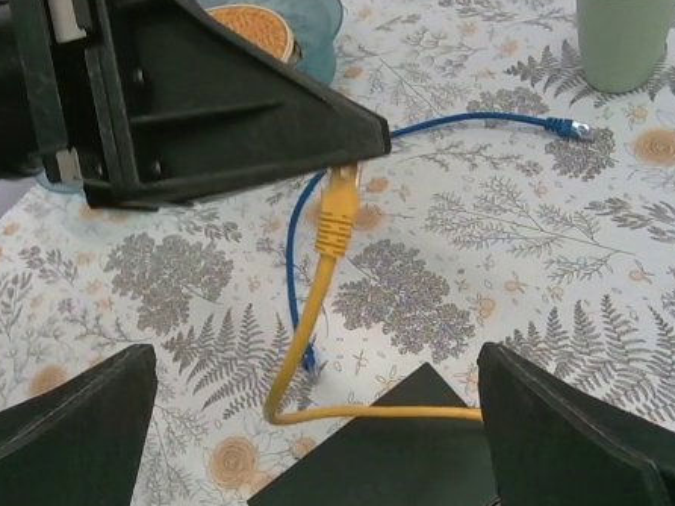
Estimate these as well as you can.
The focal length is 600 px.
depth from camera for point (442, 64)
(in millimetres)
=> Roughly 631 millimetres.
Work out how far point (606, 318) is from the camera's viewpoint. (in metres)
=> Roughly 0.426 metres.
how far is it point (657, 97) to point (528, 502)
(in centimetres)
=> Roughly 51.4 centimetres.
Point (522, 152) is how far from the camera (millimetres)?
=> Roughly 534 millimetres.
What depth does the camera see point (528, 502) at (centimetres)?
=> Roughly 11.2 centimetres.
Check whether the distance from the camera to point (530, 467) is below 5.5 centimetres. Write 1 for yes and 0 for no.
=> 0
